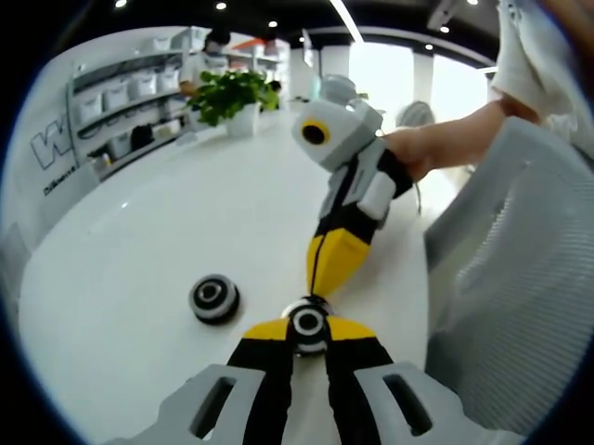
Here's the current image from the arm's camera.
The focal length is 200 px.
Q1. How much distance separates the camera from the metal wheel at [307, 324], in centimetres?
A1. 11.9

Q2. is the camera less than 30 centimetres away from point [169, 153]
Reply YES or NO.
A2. NO

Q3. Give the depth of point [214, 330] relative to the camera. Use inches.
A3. 5.2

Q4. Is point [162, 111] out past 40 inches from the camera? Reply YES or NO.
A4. YES

